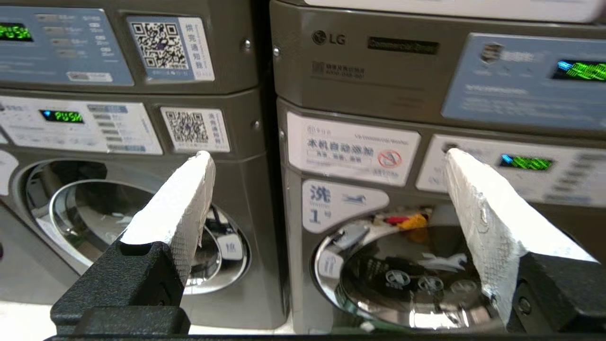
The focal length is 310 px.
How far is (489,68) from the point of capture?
1.126 feet

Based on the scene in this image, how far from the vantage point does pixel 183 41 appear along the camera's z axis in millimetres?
404

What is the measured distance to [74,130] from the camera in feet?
1.72

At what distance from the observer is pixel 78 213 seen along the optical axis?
74.8 centimetres

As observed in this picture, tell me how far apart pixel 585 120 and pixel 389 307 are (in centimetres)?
59.7

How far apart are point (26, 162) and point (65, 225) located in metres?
0.24

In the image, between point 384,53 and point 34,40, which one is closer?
point 384,53

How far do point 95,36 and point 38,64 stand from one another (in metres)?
0.11

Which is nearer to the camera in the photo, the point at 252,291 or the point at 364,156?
the point at 364,156

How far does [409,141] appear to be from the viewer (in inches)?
17.05

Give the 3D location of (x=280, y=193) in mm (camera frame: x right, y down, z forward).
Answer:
(-51, 49, 676)

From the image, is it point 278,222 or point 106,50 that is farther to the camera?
point 278,222

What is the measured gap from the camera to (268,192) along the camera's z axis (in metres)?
0.65

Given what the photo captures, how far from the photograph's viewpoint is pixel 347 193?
1.761 ft

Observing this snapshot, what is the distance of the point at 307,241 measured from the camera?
669mm

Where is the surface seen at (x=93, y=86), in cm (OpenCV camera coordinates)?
(-31.6, -12.7, 45.9)

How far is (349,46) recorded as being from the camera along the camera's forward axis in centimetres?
35.9

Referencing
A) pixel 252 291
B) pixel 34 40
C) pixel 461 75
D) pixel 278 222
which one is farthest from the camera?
pixel 252 291

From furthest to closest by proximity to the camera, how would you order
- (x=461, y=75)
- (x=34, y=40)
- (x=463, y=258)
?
1. (x=463, y=258)
2. (x=34, y=40)
3. (x=461, y=75)

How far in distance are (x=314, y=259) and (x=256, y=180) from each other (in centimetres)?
24.5

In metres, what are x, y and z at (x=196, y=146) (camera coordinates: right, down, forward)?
(-0.187, -0.044, 0.534)

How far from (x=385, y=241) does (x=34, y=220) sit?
866 millimetres

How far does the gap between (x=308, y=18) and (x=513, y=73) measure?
239mm
